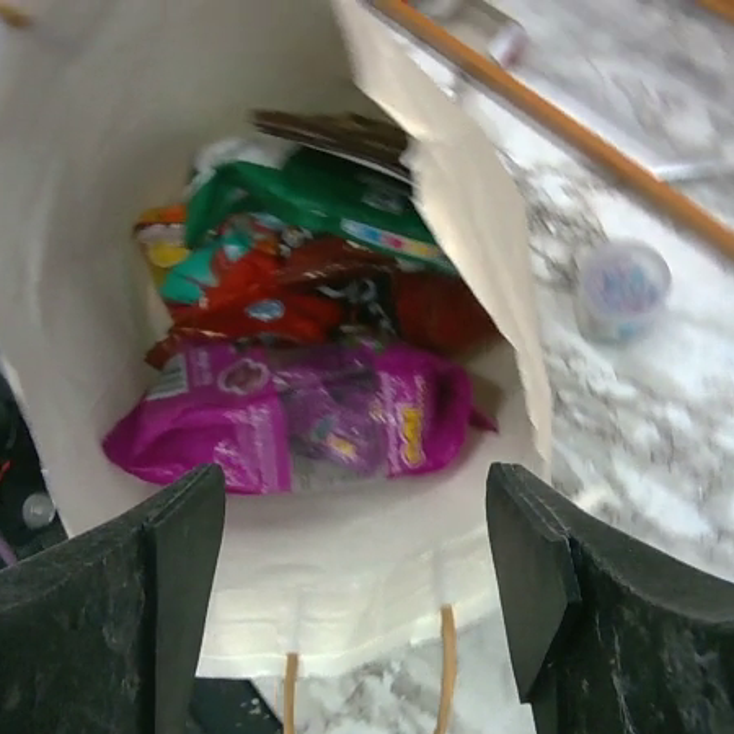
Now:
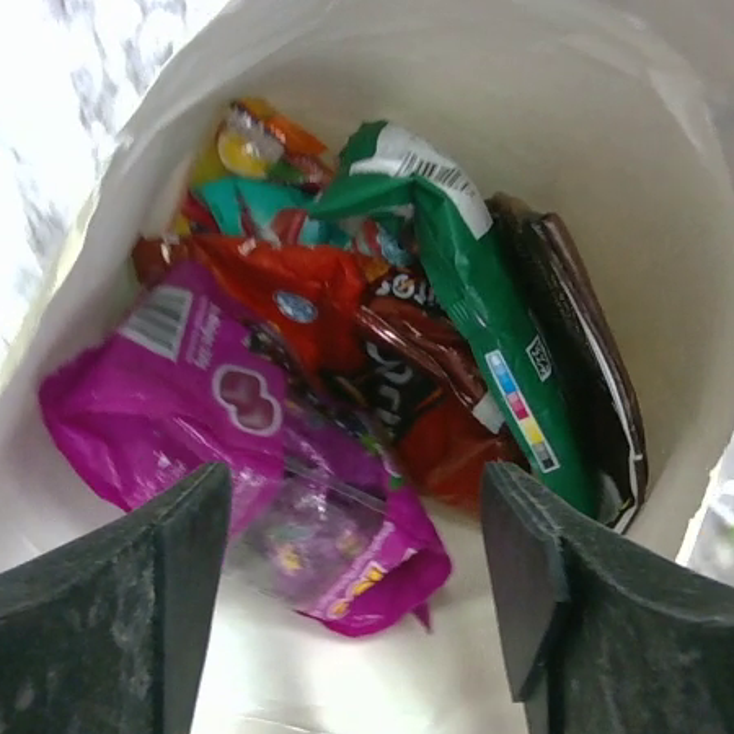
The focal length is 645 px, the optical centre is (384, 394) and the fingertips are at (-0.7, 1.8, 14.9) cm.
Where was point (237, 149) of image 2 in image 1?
[162, 251]
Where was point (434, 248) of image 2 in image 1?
[265, 198]
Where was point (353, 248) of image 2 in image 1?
[254, 243]
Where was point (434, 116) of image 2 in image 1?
[220, 115]
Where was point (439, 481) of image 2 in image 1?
[436, 328]
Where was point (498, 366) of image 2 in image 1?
[355, 229]
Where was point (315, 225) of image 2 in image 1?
[235, 249]
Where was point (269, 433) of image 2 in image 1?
[263, 383]
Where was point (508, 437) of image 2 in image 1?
[421, 265]
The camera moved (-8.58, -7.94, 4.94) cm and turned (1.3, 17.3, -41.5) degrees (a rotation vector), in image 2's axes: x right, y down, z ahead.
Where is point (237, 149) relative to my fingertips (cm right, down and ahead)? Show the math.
In image 1: (162, 251)
Lens distortion: small
With the camera's turn undone = (162, 251) rotated by (-1.3, -17.3, 41.5) degrees = (110, 51)
Disparity in x = 110 - 237 = -127 px
Pixels from centre = 110 - 384 = -274 px
Depth = (focal length · move right - pixels from centre · move ahead) / disparity = (645 · (-8.58) - (-274) · 4.94) / (-127) = (-5534.1 - (-1353.56)) / (-127) = -4180.54 / (-127) = 32.9 cm
Right of the camera = (x - centre x) · depth / focal length = (237 - 384) · 32.9 / 645 = -7.5 cm
Down from the camera = (y - centre y) · depth / focal length = (149 - 394) · 32.9 / 645 = -12.5 cm
Offset = (right, down, depth) - fingertips = (-7.5, -12.5, 32.9) - (-0.7, 1.8, 14.9) = (-6.8, -14.3, 18.0) cm
Would closing now pinch that exact spot? no
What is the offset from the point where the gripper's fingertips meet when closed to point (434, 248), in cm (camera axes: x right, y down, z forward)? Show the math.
In image 1: (265, 198)
Lens distortion: small
With the camera's turn undone = (265, 198) rotated by (-1.3, -17.3, 41.5) degrees = (239, 99)
Disparity in x = 239 - 434 = -195 px
Pixels from centre = 239 - 384 = -145 px
Depth = (focal length · move right - pixels from centre · move ahead) / disparity = (645 · (-8.58) - (-145) · 4.94) / (-195) = (-5534.1 - (-716.3)) / (-195) = -4817.8 / (-195) = 24.7 cm
Right of the camera = (x - centre x) · depth / focal length = (434 - 384) · 24.7 / 645 = 1.9 cm
Down from the camera = (y - centre y) · depth / focal length = (248 - 394) · 24.7 / 645 = -5.6 cm
Offset = (right, down, depth) - fingertips = (1.9, -5.6, 24.7) - (-0.7, 1.8, 14.9) = (2.6, -7.4, 9.8) cm
Would closing now pinch that exact spot? no
